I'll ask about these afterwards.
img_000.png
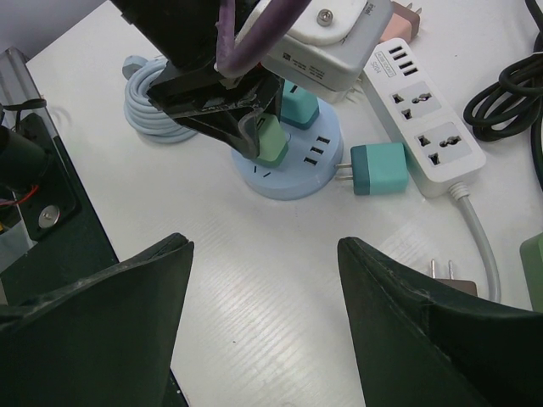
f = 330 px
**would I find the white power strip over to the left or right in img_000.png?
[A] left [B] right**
[B] right

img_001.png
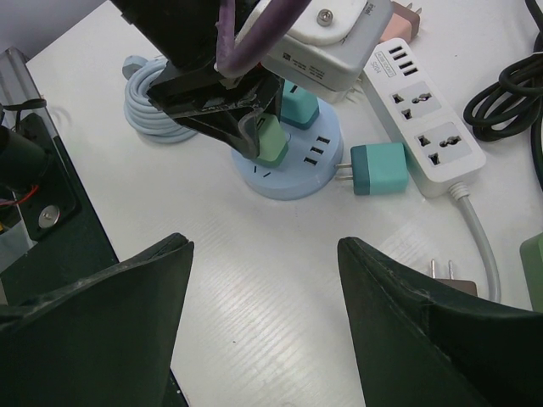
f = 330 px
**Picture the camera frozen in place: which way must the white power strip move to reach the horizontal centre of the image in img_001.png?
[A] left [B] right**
[A] left

